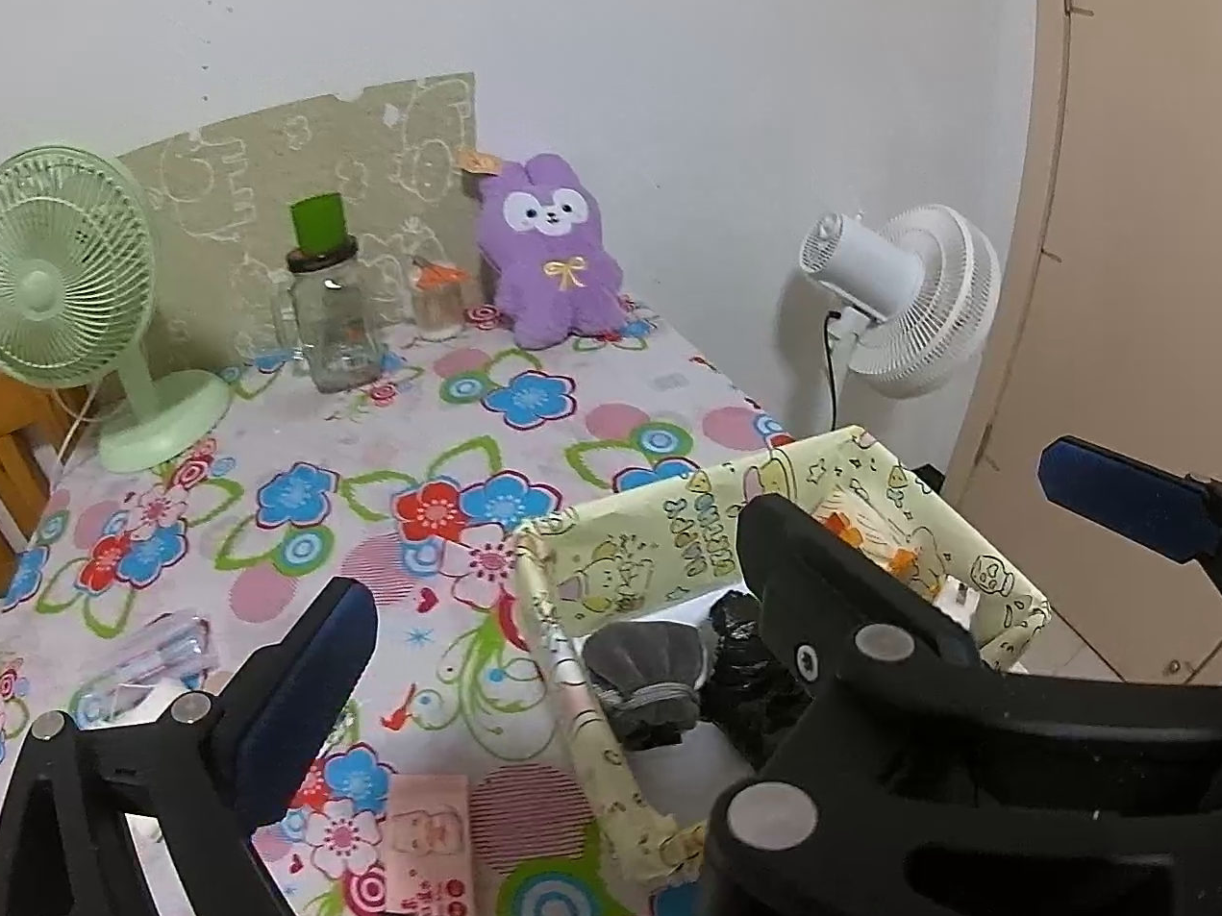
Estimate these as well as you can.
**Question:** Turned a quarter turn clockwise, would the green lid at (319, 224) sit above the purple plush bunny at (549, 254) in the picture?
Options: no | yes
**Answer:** yes

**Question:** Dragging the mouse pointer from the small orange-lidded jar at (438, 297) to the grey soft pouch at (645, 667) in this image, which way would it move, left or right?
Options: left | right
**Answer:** right

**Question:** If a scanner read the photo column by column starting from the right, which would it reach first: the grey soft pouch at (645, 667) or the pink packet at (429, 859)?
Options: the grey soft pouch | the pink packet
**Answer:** the grey soft pouch

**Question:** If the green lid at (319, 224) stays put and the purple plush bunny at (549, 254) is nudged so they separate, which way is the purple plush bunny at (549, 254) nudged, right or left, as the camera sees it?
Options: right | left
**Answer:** right

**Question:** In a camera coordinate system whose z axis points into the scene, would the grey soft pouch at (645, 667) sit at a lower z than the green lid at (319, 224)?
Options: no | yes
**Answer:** yes

